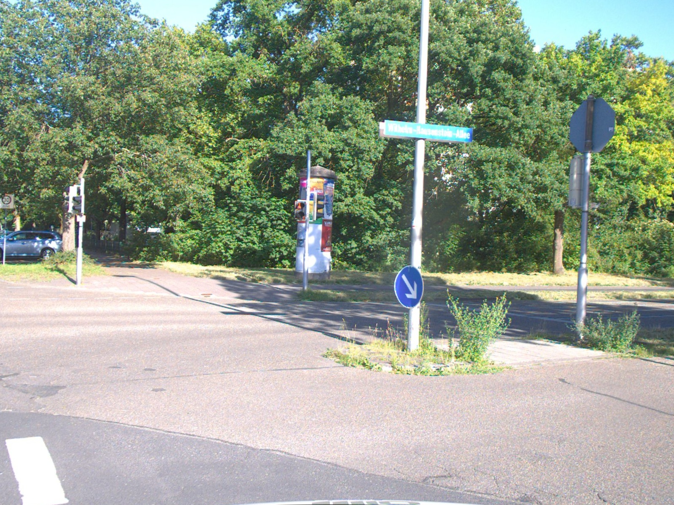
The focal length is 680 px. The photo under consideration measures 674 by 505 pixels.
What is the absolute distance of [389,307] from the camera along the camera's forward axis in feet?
61.4

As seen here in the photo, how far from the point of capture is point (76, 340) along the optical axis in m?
9.85

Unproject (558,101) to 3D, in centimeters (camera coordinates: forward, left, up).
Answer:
(3218, -1045, 680)

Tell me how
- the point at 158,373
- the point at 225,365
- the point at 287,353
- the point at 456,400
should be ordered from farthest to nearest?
the point at 287,353
the point at 225,365
the point at 158,373
the point at 456,400

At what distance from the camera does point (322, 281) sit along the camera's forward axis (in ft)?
85.5

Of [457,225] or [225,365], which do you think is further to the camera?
[457,225]

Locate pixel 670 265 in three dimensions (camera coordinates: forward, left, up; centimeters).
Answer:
(4482, -2187, -83)

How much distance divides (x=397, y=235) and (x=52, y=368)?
2646 cm

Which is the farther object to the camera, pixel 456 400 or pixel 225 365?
pixel 225 365

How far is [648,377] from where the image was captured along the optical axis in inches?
357

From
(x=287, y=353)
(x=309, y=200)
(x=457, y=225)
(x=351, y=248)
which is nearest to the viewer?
(x=287, y=353)

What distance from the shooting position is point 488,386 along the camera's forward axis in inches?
317

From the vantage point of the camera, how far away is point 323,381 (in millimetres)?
7731

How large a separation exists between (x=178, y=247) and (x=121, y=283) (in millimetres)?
14575

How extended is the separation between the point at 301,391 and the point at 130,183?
20.8m

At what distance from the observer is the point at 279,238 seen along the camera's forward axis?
32802mm

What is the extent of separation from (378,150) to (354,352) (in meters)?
23.0

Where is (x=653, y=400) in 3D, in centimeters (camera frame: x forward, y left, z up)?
(768, -355, -158)

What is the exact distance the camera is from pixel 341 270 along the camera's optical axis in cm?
3066

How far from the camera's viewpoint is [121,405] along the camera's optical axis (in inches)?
246

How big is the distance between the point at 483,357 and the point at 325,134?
891 inches

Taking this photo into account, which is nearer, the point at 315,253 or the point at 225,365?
the point at 225,365

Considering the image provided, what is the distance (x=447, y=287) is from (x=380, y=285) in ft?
9.86
